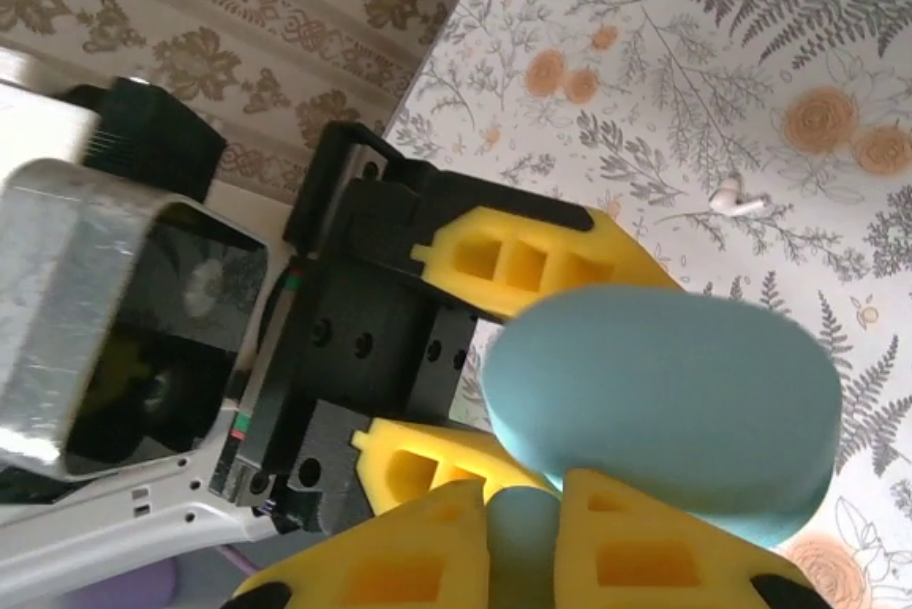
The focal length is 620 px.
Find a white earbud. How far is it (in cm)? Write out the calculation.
Location: (724, 201)
Edge pixels: (717, 187), (751, 213)
Span in pixels = √((751 - 717)² + (213 - 187)²) = 43 px
Actual span ≈ 2.6 cm
Distance = focal length × actual span / span in pixels = 620 × 2.6 / 43 = 37.5 cm
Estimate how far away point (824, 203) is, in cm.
35.0
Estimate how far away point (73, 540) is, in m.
0.328
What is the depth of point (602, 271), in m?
0.135
